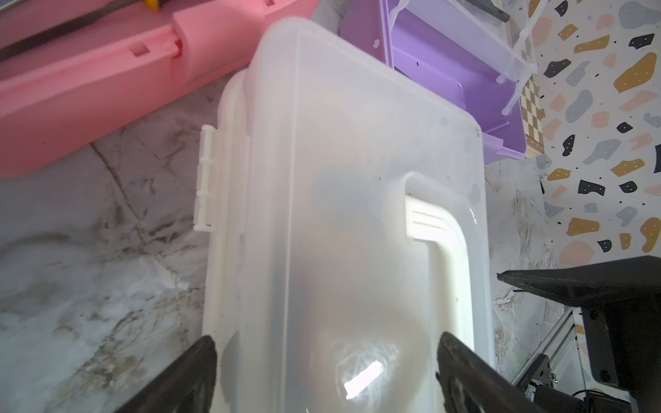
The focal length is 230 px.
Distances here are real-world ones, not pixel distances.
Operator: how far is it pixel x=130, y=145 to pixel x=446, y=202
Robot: about 7.8 inches
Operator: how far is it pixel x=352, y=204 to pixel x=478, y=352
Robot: about 3.9 inches
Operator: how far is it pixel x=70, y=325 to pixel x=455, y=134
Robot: about 9.5 inches
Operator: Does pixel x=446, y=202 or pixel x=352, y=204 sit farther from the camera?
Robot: pixel x=446, y=202
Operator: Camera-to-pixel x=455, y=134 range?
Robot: about 5.1 inches
